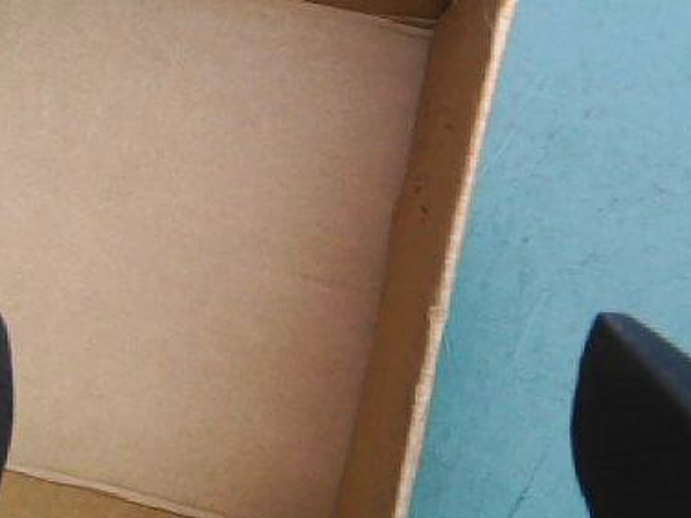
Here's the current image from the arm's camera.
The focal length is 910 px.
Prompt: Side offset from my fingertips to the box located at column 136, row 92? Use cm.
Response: left by 5

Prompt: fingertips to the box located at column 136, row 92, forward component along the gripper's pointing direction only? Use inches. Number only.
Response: 8

